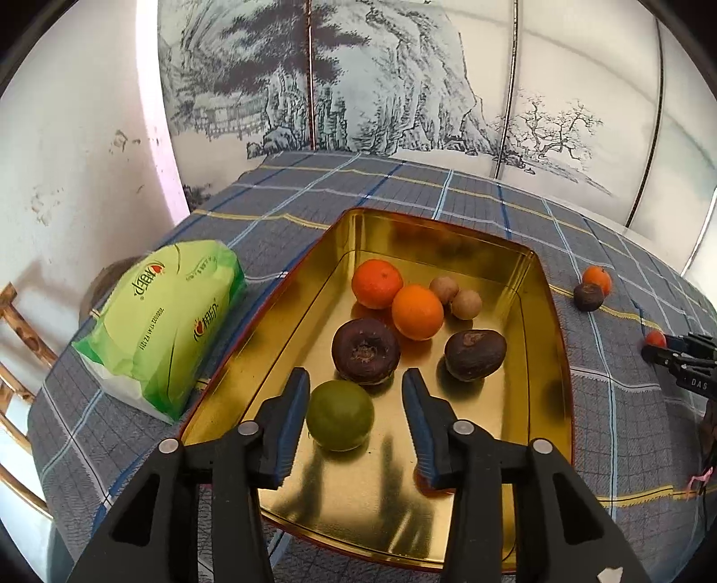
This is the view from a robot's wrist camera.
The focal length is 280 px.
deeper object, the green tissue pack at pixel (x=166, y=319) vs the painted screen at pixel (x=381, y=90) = painted screen
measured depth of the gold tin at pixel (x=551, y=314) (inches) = 6.1
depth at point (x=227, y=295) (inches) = 7.5
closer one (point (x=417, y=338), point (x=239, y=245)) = point (x=417, y=338)
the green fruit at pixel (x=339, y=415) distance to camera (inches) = 4.8
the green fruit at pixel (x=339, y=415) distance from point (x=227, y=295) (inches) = 4.9
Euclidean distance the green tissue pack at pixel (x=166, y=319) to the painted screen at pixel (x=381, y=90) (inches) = 26.3
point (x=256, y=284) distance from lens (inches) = 9.3
